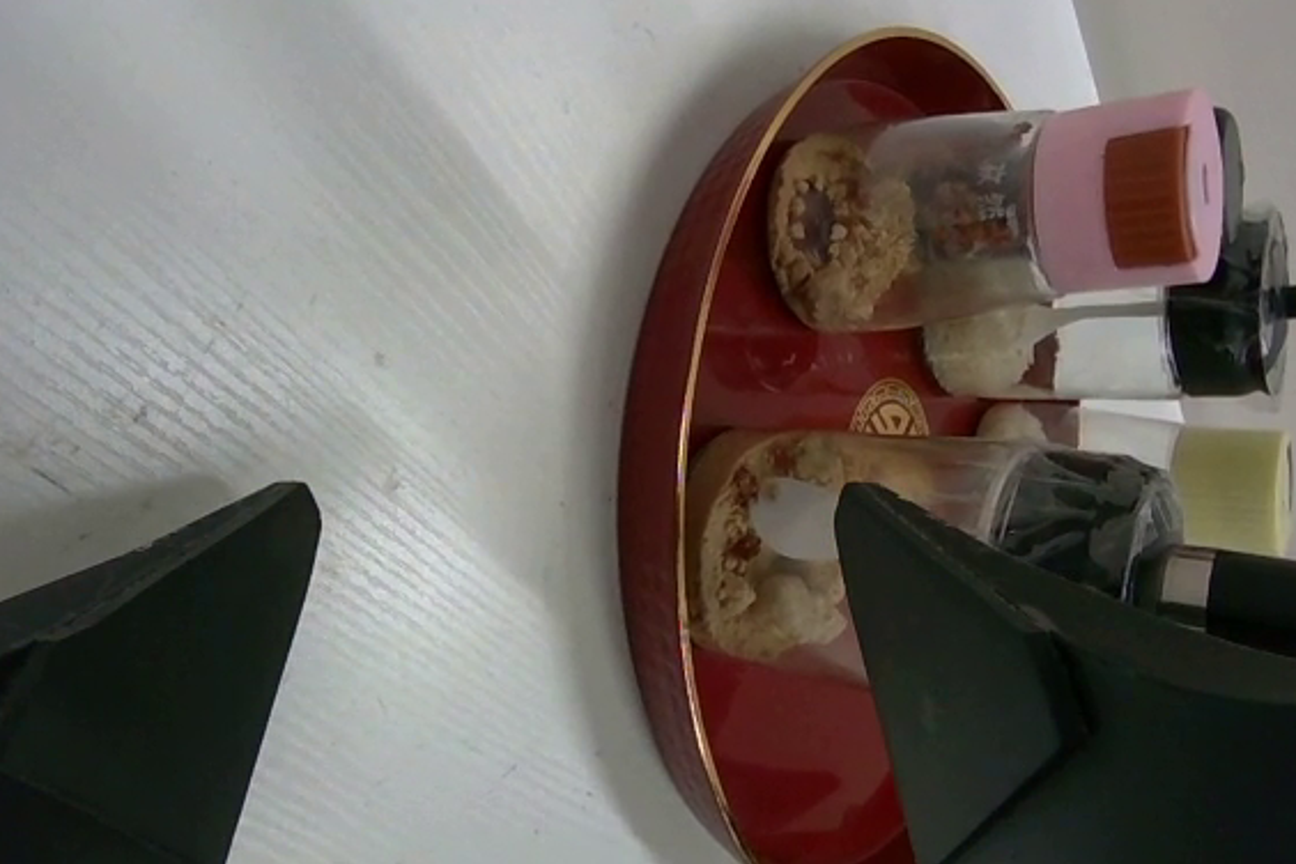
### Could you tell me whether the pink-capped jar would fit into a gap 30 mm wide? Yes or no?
no

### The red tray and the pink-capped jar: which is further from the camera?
the red tray

